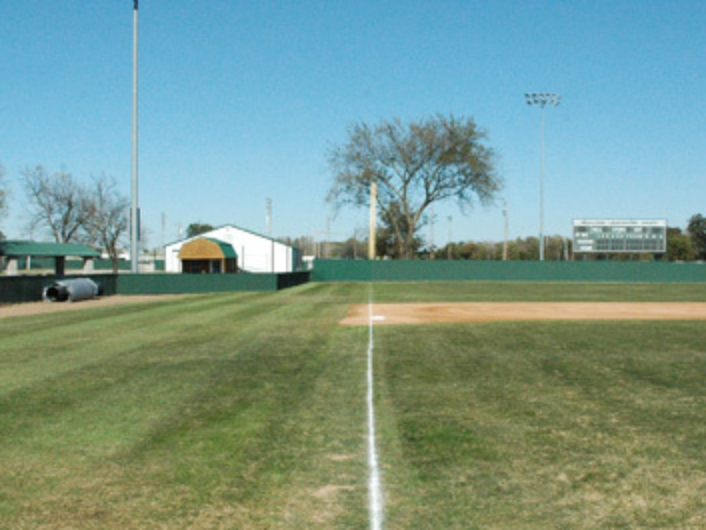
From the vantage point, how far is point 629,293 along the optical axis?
4429 centimetres

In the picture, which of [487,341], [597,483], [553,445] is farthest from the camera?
[487,341]

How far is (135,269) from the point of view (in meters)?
40.4

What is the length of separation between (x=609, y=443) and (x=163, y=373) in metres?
7.17

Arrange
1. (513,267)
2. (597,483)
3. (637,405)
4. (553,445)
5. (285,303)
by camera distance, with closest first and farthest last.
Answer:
(597,483), (553,445), (637,405), (285,303), (513,267)

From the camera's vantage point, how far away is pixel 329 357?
14458 millimetres

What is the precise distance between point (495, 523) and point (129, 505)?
263cm

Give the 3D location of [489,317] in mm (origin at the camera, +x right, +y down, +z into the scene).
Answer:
(4195, 1616, 24643)

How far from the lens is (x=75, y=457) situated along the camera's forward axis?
718 centimetres

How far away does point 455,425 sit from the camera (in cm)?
850

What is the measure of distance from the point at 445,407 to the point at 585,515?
4.01 meters

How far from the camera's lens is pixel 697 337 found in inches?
701

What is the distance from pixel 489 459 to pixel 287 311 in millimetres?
20263

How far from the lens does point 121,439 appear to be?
25.9ft

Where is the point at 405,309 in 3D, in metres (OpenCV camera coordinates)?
(1.88, 1.61, 28.94)

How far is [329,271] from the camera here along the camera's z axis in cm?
6741

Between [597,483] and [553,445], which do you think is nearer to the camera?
[597,483]

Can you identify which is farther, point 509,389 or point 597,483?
point 509,389

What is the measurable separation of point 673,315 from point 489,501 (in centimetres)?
2220

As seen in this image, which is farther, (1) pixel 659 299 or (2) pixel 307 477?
(1) pixel 659 299

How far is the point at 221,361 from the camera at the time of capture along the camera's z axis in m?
13.7

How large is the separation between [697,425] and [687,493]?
265 cm

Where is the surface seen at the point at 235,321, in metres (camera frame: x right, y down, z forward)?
(-3.29, 1.58, 22.47)
